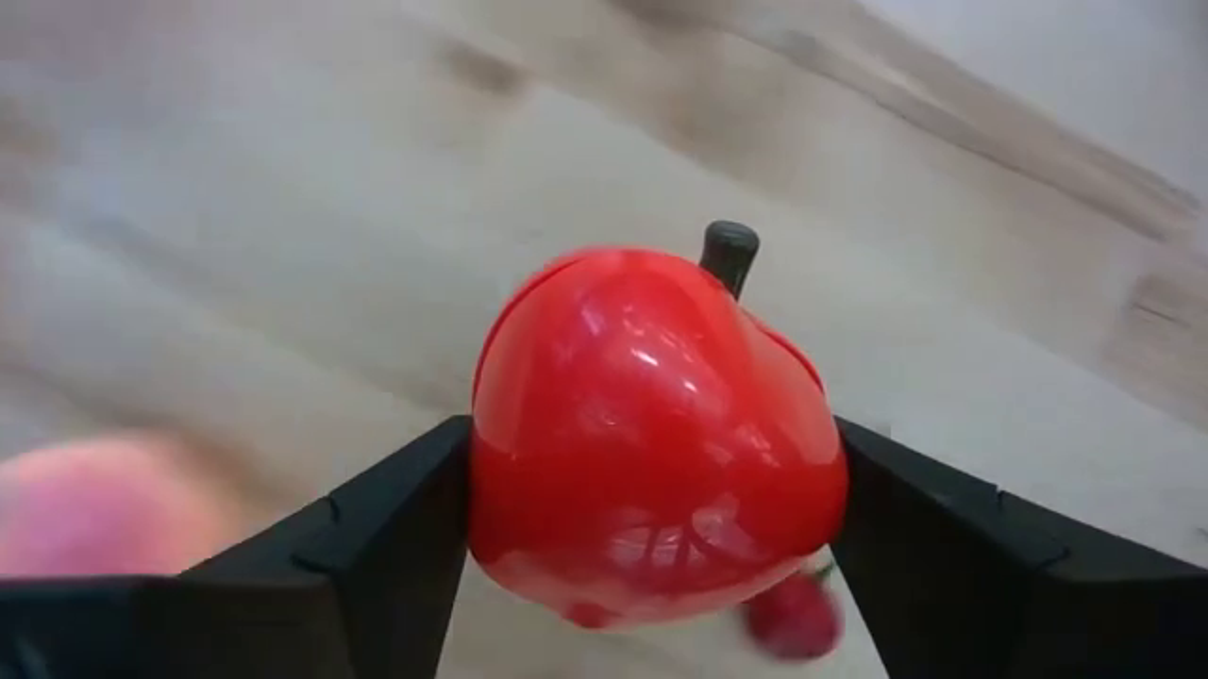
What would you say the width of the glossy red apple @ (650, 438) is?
I'd put it at 0.054 metres.
